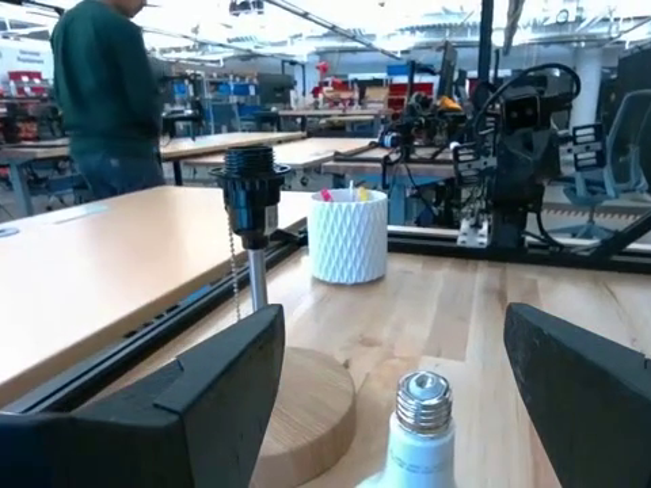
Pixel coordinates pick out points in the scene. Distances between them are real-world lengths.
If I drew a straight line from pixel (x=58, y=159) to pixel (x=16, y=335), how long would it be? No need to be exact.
242 cm.
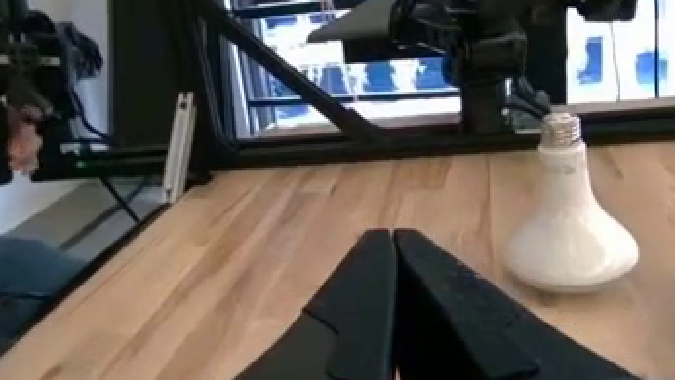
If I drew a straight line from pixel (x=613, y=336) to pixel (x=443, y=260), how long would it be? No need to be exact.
36 cm.
